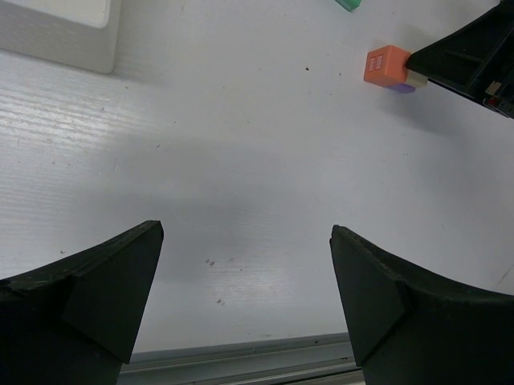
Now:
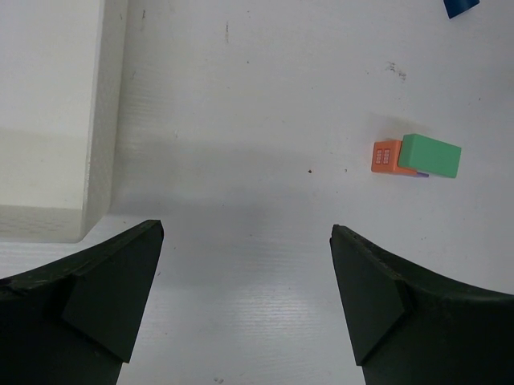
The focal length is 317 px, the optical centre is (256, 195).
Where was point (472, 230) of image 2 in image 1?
[449, 154]
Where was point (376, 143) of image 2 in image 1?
[369, 53]
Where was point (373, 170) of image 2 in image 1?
[365, 79]
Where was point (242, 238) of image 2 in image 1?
[240, 124]
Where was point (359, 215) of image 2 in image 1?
[349, 121]
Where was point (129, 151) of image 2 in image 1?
[134, 16]
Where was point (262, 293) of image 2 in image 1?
[255, 182]
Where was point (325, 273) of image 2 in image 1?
[315, 172]
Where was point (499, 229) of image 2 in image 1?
[472, 158]
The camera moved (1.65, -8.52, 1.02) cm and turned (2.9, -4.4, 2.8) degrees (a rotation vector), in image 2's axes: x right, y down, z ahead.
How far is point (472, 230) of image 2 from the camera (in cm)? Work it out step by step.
Same point in image 1: (449, 154)
Lens distortion: small
Without the rotation = (449, 154) rotated by (-2.9, 4.4, -2.8) degrees = (481, 158)
Parallax in y = 158 - 230 = -72 px
Pixels from centre = 158 - 195 = -37 px
Depth = (focal length * move down - pixels from centre * move ahead) / parallax = (317 * (-8.52) - (-37) * 1.02) / (-72) = (-2700.84 - (-37.74)) / (-72) = -2663.1 / (-72) = 37.0 cm
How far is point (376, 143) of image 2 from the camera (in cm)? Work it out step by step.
Same point in image 1: (369, 53)
Lens distortion: small
Without the rotation = (369, 53) rotated by (-2.9, 4.4, -2.8) degrees = (388, 62)
Parallax in y = 62 - 143 = -81 px
Pixels from centre = 62 - 195 = -133 px
Depth = (focal length * move down - pixels from centre * move ahead) / parallax = (317 * (-8.52) - (-133) * 1.02) / (-81) = (-2700.84 - (-135.66)) / (-81) = -2565.18 / (-81) = 31.7 cm
